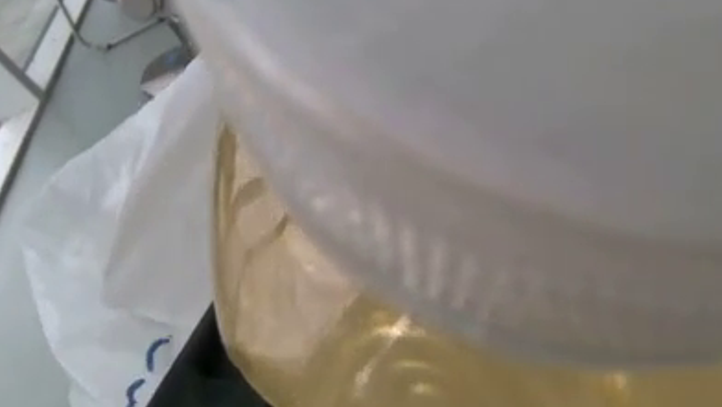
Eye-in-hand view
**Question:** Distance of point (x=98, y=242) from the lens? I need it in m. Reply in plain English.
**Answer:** I'd say 0.23 m.

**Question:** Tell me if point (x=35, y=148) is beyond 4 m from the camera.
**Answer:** nope

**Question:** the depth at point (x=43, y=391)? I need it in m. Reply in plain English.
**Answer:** Roughly 1.57 m from the viewpoint.

